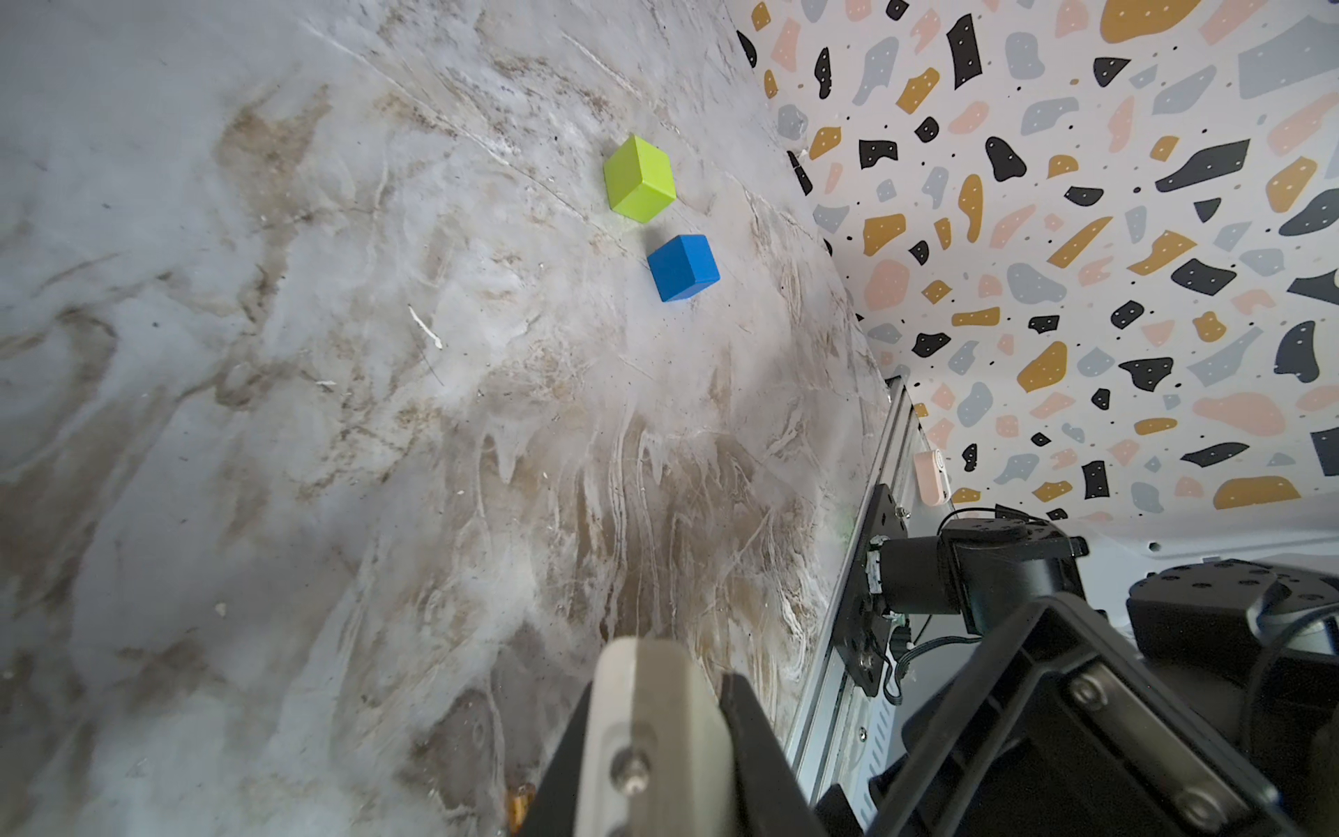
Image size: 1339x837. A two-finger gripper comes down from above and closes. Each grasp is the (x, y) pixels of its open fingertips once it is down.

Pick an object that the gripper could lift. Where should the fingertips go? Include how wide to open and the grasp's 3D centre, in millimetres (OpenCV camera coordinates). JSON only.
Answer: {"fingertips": [[598, 139], [660, 235]], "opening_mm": 63, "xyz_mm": [-19, -148, 297]}

